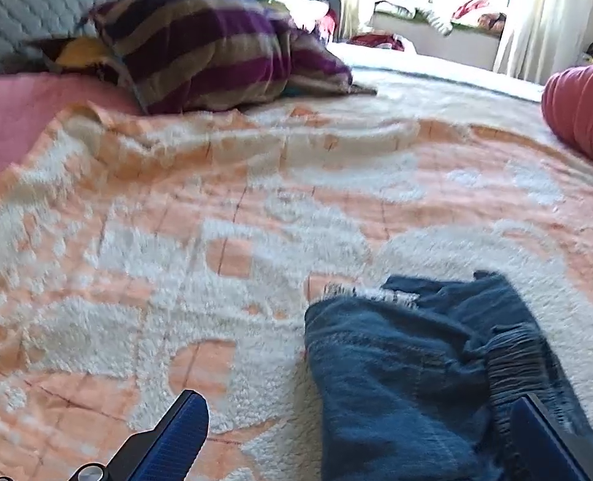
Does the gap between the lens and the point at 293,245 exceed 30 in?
No.

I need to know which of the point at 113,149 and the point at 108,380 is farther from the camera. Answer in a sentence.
Looking at the point at 113,149 and the point at 108,380, the one further back is the point at 113,149.

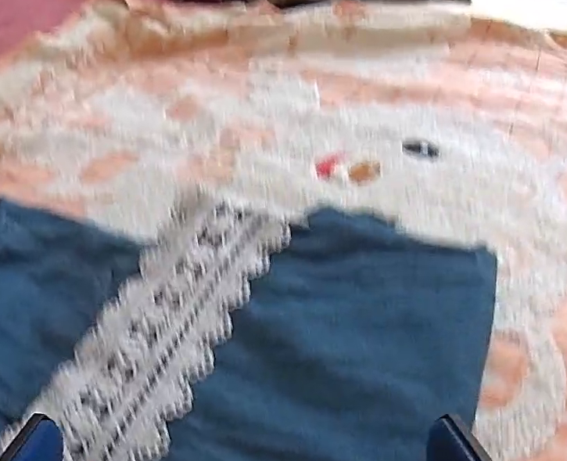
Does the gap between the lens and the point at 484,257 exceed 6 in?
Yes.

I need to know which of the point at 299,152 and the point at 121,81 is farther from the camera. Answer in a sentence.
Looking at the point at 299,152 and the point at 121,81, the one further back is the point at 121,81.

